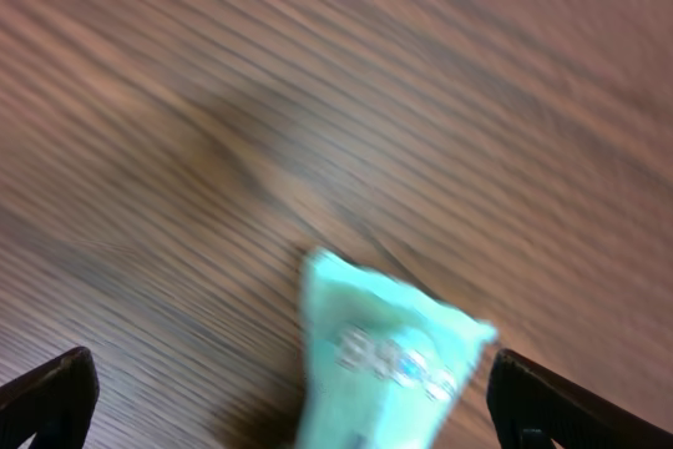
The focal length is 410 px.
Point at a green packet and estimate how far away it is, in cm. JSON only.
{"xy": [395, 344], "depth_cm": 16.7}
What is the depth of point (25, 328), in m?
0.160
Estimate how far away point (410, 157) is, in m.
0.171
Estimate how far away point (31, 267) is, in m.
0.157
